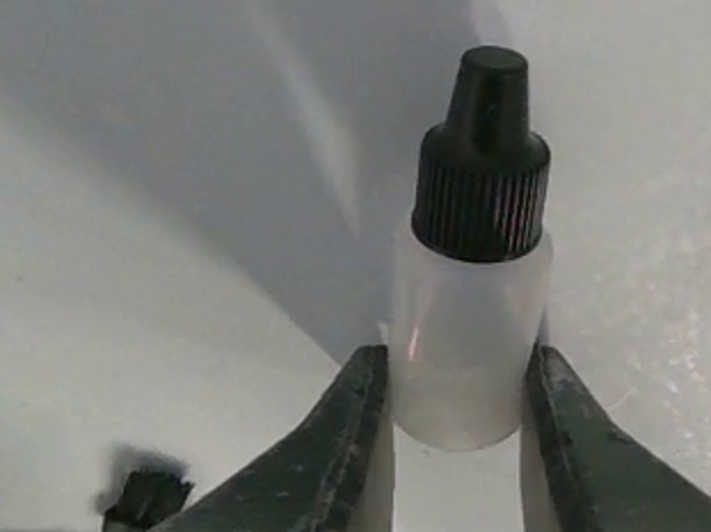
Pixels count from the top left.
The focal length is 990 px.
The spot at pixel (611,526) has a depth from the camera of 0.08 meters.
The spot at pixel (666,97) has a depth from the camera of 0.12 meters.
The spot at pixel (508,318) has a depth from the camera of 0.13 meters.
